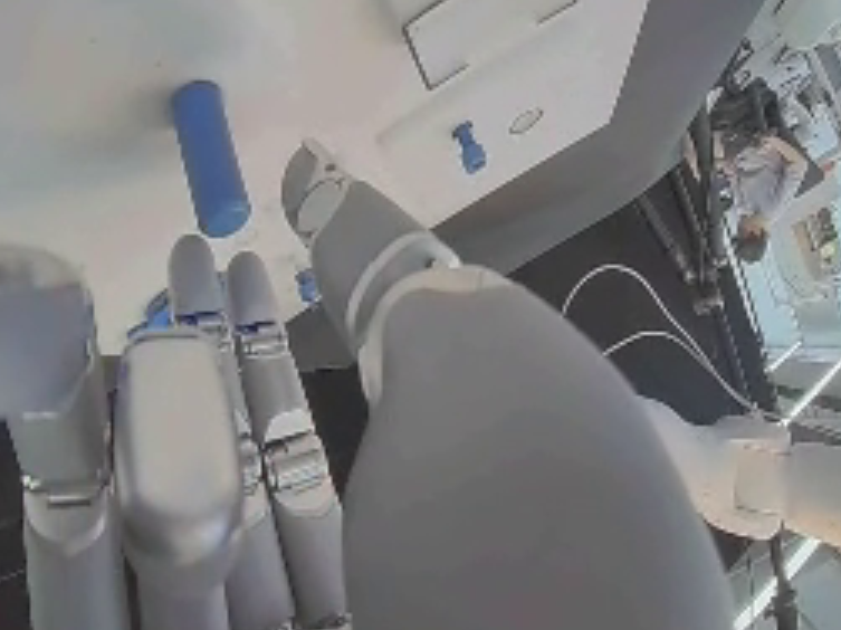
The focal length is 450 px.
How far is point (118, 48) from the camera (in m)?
0.105
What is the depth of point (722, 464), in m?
0.414
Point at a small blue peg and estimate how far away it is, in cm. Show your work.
Position in the image: (209, 159)
Edge pixels: (190, 81), (229, 237)
Size in the image = √((229 − 190)² + (237 − 81)²) = 161 px
True size ≈ 4.3 cm
Distance from the camera = focal length × true size / size in the image = 450 × 4.3 / 161 = 12.0 cm
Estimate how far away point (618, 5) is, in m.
0.183
